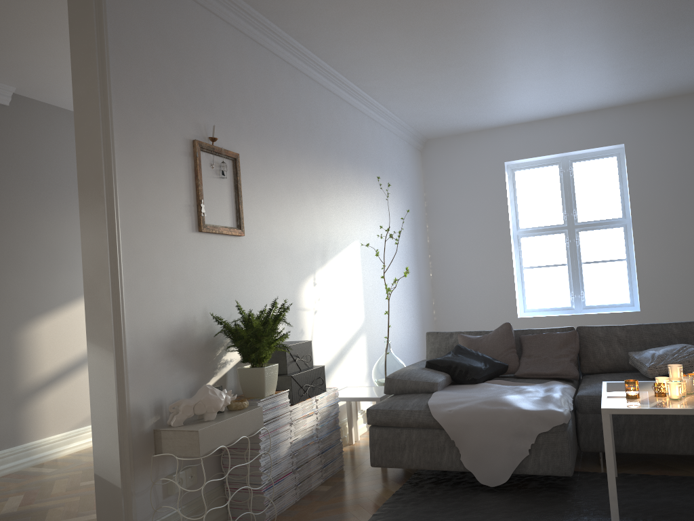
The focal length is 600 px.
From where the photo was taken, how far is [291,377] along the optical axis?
3.26 meters

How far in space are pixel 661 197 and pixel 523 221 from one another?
1.40m

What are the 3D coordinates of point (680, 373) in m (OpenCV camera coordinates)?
(1.48, 0.46, 2.67)

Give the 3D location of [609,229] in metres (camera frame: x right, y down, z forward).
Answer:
(2.80, -0.43, 6.41)

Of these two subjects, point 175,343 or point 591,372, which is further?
point 591,372

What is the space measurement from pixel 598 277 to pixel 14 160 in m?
5.62

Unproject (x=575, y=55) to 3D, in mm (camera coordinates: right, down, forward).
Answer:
(1769, -1659, 4661)

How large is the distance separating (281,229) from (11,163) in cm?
226

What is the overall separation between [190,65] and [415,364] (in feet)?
7.66

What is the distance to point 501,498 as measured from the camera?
299cm

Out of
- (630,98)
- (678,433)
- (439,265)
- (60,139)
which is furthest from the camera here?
(439,265)

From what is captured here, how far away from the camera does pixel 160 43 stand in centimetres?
289

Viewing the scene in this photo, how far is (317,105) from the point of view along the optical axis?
14.7 ft

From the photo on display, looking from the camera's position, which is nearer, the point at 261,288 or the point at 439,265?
the point at 261,288

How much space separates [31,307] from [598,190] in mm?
5551

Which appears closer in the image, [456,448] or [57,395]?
[456,448]

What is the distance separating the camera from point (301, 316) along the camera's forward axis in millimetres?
3959

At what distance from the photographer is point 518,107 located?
592 cm

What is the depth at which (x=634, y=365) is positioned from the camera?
12.5 ft

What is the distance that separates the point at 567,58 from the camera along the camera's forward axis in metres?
4.69

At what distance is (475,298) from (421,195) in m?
1.31

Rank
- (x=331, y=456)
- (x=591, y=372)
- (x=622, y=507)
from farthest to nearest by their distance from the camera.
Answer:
(x=591, y=372), (x=331, y=456), (x=622, y=507)

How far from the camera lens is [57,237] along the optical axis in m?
4.80
